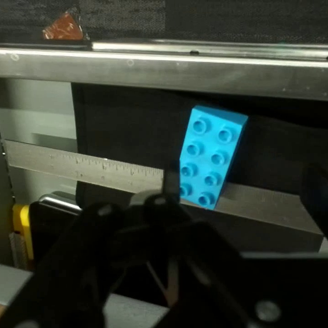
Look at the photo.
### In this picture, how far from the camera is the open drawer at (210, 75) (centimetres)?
About 17.8 centimetres.

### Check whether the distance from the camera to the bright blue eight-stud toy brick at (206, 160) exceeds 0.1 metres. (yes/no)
Yes.

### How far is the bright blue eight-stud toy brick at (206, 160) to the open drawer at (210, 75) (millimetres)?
It comes to 64 millimetres.

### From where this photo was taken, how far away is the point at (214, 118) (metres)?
It's roughly 0.211 metres from the lens.

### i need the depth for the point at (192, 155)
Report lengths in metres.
0.223 metres, roughly.

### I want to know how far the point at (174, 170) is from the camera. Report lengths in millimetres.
About 152 millimetres from the camera.

